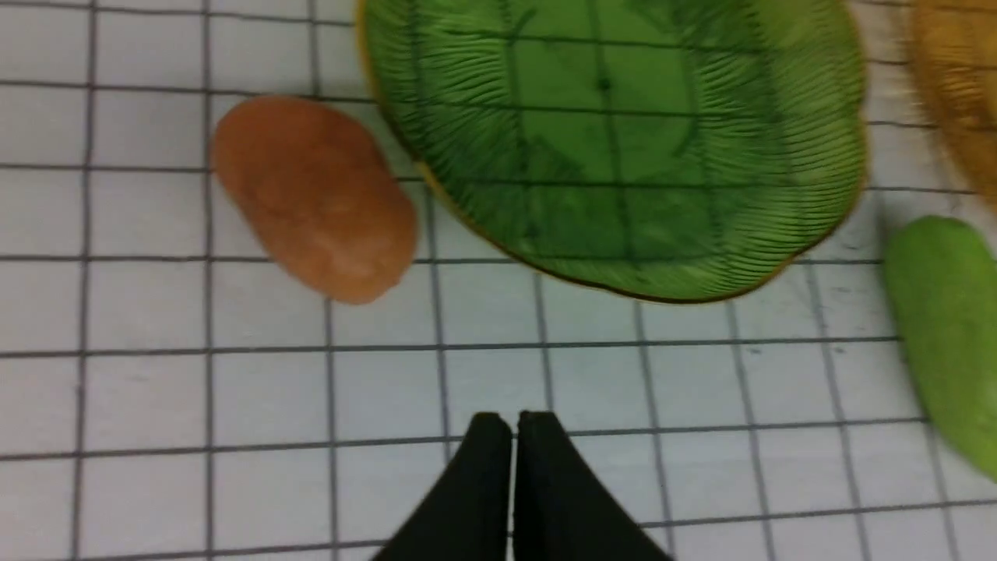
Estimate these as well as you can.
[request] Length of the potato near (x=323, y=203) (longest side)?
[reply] Roughly 93 mm.
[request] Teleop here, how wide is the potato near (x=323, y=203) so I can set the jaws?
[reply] Something like 58 mm.
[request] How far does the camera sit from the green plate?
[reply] 367 mm or so.
